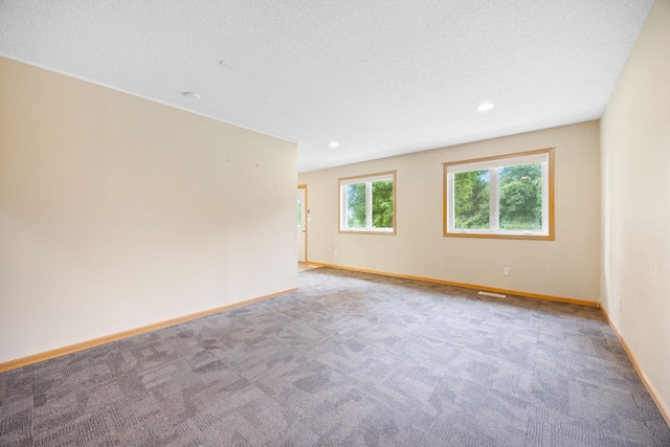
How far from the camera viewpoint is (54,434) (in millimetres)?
1465

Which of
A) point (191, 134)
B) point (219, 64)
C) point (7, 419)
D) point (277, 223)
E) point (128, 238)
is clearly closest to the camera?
point (7, 419)

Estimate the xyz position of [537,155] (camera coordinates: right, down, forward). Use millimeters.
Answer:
(2923, -982, 3922)

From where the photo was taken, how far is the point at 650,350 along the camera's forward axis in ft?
5.87

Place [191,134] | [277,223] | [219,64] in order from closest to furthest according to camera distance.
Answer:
[219,64]
[191,134]
[277,223]

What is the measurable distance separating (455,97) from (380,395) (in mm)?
2824

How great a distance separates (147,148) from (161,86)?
654 millimetres

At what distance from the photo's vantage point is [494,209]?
4.33 m

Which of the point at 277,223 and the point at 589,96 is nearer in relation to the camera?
the point at 589,96

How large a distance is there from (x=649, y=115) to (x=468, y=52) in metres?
1.25

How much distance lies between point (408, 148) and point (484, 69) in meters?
2.54

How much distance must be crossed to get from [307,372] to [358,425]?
634 mm

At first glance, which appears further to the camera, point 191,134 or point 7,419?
point 191,134

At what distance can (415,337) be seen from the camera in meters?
2.64

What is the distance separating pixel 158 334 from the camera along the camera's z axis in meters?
2.74

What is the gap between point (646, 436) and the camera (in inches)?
56.2

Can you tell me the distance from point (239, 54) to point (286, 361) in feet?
8.10

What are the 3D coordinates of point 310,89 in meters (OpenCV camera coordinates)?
(-0.24, -1.33, 2.69)

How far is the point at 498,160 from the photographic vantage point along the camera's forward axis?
4.23m

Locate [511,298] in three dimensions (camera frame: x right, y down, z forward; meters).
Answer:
(2.53, 1.08, 3.90)

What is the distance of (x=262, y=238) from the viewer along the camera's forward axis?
399 centimetres

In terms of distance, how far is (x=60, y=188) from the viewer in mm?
2361

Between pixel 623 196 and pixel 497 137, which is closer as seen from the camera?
pixel 623 196
